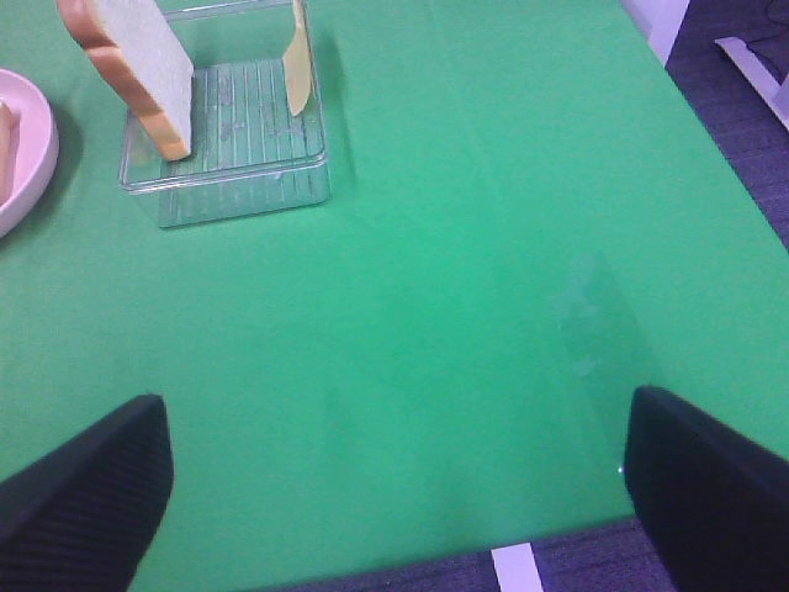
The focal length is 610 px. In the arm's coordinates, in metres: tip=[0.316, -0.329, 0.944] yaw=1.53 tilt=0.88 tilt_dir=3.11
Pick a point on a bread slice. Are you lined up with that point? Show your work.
Bread slice: pixel (127, 37)
Where the gripper would land if it went straight down: (391, 548)
Offset right in the picture ≈ -0.166 m
Offset up in the picture ≈ 0.294 m
Picture right, in the arm's axes = (cos(yaw), sin(yaw)) = (cos(1.53), sin(1.53)) = (0.041, 0.999)
Picture up, in the arm's axes = (-sin(yaw), cos(yaw)) = (-0.999, 0.041)
Move = offset right × picture right + offset up × picture up = -0.166 × (0.041, 0.999) + 0.294 × (-0.999, 0.041) = (-0.301, -0.154) m
Goal = tip + move = (0.316, -0.329) + (-0.301, -0.154) = (0.015, -0.483) m
Distance to move = √((-0.301)² + (-0.154)²) = 0.338 m
Lined up (within 0.02 m)? 0.338 ≥ 0.02, so no
